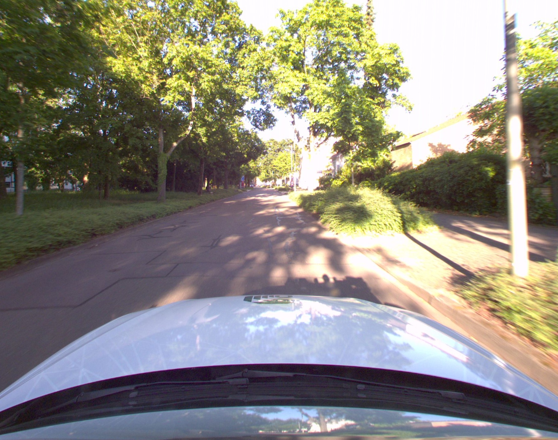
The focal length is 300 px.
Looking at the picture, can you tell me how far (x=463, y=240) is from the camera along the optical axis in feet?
24.0

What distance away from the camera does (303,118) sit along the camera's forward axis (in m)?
13.0

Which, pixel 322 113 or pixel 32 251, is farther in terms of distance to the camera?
pixel 322 113

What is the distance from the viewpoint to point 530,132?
903cm

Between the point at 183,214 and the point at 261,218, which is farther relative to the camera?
the point at 183,214

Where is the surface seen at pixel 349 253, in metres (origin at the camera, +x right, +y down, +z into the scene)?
(1.55, 0.70, 6.95)

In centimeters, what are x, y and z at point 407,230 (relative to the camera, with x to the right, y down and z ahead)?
(362, 26, 879)

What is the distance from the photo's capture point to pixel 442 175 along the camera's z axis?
40.5 feet

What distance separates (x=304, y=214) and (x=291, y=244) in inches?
307

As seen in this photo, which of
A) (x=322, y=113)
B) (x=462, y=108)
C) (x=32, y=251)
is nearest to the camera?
(x=32, y=251)

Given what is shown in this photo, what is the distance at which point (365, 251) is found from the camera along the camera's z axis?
6.97 m

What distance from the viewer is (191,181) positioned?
136 feet

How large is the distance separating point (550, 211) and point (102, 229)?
12753mm

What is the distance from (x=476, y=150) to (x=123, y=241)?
13.8 metres

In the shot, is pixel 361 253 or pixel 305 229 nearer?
pixel 361 253

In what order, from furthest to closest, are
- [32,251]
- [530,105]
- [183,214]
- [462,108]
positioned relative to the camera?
1. [462,108]
2. [183,214]
3. [530,105]
4. [32,251]

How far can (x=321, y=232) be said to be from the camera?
9660 mm

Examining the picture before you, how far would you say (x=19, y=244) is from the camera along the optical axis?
19.7ft

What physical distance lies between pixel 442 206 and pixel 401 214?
591cm

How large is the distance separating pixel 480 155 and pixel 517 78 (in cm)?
872

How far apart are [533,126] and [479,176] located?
2.15 m

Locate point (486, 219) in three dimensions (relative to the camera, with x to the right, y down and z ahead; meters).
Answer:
(6.68, -0.06, 10.14)

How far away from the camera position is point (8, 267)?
5.65m
